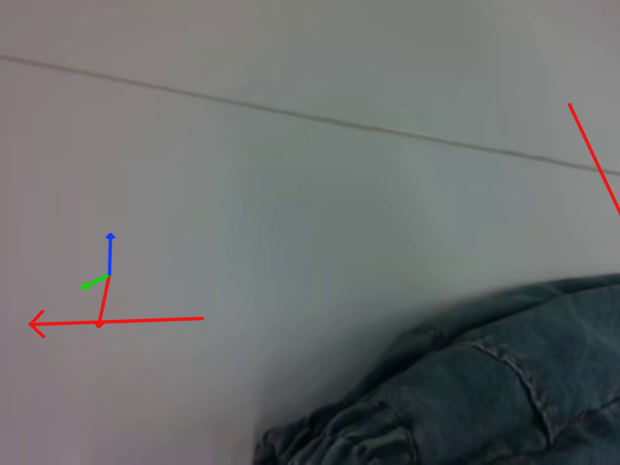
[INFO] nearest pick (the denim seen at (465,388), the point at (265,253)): the denim seen at (465,388)
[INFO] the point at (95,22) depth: 13.0 in
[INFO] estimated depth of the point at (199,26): 14.4 in
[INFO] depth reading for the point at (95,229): 10.3 in
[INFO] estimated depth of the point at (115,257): 10.1 in
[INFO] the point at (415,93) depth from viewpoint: 16.6 in
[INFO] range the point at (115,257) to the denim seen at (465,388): 6.2 in
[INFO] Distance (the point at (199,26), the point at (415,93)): 6.1 in
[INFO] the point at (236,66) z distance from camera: 14.1 in
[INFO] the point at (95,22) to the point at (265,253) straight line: 6.5 in
